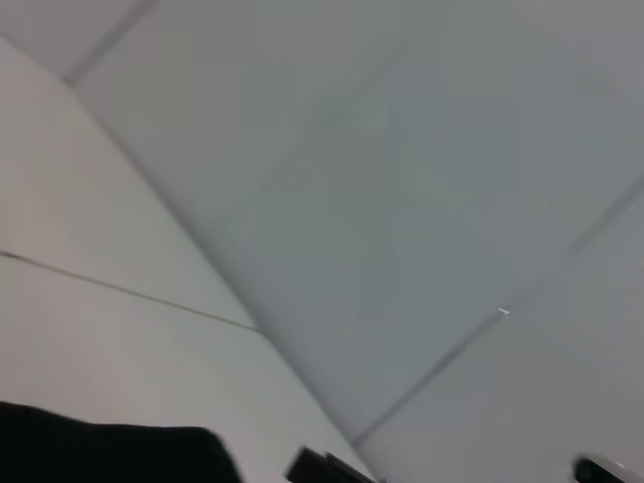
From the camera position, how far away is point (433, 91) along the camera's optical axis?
2.713ft

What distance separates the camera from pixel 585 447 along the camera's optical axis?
28.30 inches

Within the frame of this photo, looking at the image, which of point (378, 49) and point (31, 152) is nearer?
point (31, 152)

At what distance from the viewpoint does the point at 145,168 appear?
92.1 centimetres

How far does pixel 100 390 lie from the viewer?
409 mm

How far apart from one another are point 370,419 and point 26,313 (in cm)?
49.1

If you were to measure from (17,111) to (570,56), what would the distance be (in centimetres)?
68.1

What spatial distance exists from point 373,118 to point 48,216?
0.453 metres

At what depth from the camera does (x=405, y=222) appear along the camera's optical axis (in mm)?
811

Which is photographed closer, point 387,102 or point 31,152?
point 31,152

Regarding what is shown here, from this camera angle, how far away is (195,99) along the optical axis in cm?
91.4

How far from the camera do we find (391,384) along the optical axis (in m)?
0.785

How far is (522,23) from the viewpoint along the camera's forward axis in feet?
2.664

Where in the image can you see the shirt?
(102, 453)

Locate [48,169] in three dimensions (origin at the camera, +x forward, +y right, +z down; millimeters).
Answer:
(658, -283, -80)

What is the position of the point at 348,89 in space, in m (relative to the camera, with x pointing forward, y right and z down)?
(0.859, 0.047, -0.218)

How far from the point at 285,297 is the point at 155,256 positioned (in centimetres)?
19.2
